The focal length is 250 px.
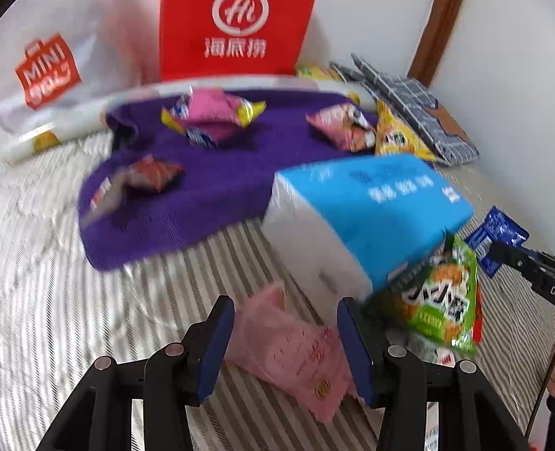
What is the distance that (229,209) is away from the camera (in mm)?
167

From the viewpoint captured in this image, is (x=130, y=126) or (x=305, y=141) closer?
(x=130, y=126)

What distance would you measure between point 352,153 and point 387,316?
0.21 m

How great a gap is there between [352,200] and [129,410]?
13.9cm

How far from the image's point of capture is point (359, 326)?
0.275ft

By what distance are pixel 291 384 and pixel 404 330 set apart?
0.233 ft

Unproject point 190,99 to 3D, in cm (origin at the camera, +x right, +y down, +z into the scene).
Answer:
(-8.5, -12.3, 21.1)

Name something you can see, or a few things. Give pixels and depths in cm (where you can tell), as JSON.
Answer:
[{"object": "white bag", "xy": [45, 51]}, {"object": "blue tissue pack", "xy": [362, 214], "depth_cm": 12.6}, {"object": "green packet", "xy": [444, 299], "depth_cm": 11.0}, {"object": "pink packet", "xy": [293, 348], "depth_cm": 11.0}, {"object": "purple towel", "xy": [200, 190], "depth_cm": 15.2}]

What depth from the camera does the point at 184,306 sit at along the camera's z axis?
136 millimetres

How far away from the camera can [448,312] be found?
0.11 m

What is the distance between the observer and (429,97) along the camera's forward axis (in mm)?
492

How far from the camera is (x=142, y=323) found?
4.84 inches

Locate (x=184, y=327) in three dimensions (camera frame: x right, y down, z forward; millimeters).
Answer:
(-53, 57, 128)

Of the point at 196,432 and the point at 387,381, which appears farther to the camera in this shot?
the point at 196,432

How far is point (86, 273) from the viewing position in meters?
0.14

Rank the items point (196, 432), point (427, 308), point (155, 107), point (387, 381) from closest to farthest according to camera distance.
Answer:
1. point (387, 381)
2. point (196, 432)
3. point (427, 308)
4. point (155, 107)

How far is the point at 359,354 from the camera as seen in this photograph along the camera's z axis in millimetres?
75

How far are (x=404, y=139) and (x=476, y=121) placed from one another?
0.51 metres
